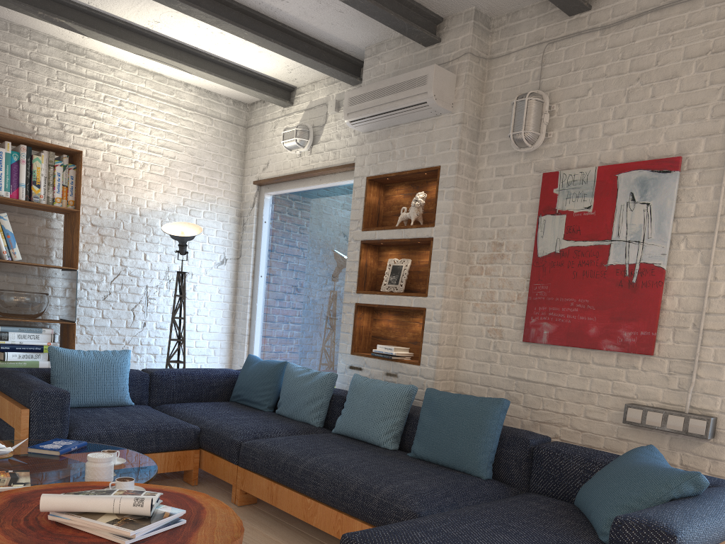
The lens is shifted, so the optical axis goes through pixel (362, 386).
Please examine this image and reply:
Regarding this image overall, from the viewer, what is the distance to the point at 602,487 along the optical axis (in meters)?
2.48

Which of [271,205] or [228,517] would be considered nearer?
[228,517]

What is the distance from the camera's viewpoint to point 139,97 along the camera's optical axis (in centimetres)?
510

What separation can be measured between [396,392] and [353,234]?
142cm

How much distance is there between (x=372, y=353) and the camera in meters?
4.30

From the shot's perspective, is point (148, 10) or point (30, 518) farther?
point (148, 10)

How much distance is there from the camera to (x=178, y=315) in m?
5.61

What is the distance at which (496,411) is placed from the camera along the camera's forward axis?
3.11 meters

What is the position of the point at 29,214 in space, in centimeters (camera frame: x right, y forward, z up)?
(-253, 469, 131)

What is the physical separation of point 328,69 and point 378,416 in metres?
2.59

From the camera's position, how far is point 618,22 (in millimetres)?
3166

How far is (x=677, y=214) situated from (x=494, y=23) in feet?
5.66

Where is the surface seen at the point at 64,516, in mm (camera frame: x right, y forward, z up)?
(-912, 1887, -396)

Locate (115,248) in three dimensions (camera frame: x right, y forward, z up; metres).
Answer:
(-2.06, 5.15, 1.16)

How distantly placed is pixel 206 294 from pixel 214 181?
1025mm

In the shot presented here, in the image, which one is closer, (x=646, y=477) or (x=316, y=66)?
(x=646, y=477)

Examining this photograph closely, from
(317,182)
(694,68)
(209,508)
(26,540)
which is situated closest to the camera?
(26,540)

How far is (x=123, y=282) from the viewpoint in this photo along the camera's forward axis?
5.24 metres

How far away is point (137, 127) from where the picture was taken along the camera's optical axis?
5130 millimetres

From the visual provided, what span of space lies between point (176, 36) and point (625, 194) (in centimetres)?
335

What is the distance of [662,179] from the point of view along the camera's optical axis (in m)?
2.99

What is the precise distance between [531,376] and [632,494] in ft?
4.45

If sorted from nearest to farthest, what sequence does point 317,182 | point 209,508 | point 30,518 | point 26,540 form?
point 26,540 < point 30,518 < point 209,508 < point 317,182
